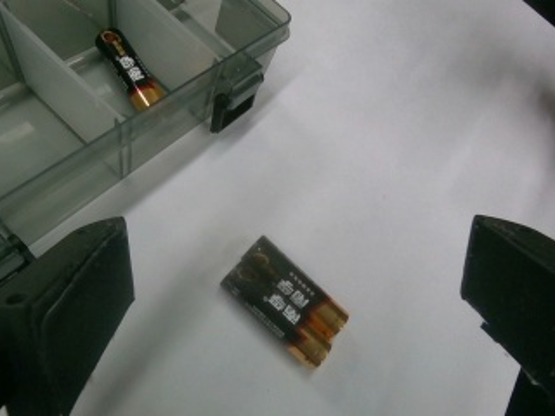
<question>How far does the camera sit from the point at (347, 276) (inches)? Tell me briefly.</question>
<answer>The depth is 7.0 in.</answer>
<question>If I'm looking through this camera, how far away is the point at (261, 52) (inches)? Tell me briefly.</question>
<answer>I'd estimate 6.5 in.</answer>
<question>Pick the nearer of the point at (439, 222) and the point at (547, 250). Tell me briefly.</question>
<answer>That's the point at (547, 250).</answer>
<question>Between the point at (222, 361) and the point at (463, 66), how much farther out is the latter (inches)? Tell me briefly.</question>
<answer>5.5 in.</answer>
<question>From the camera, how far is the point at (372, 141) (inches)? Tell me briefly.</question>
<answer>It's roughly 8.6 in from the lens.</answer>
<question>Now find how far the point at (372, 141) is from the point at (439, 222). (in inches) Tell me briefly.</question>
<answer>It comes to 2.3 in.</answer>
